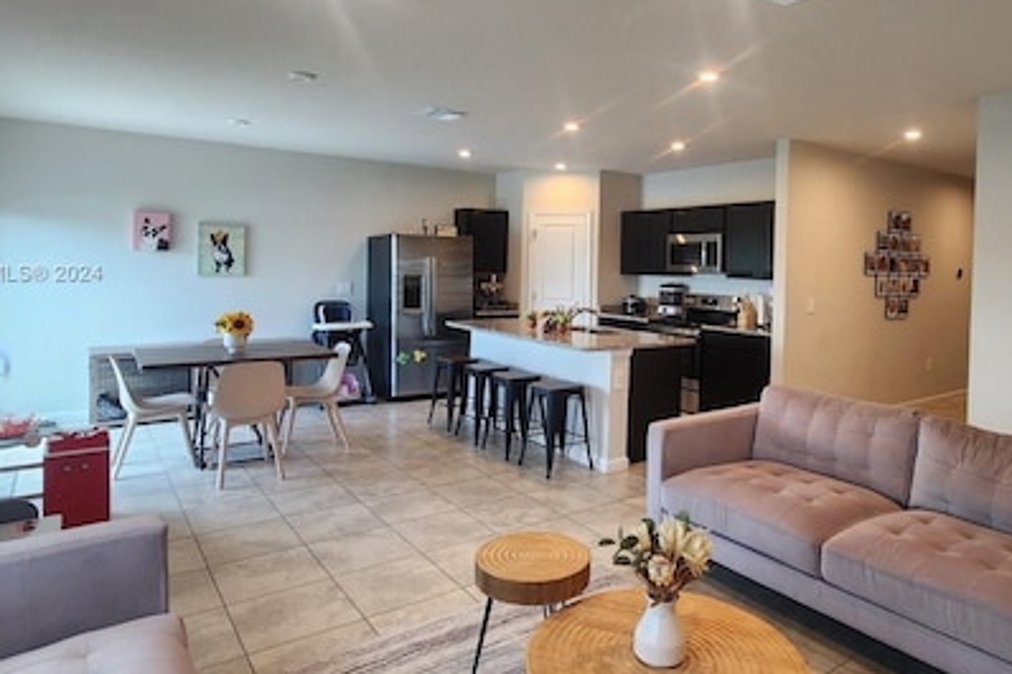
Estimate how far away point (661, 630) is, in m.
1.90
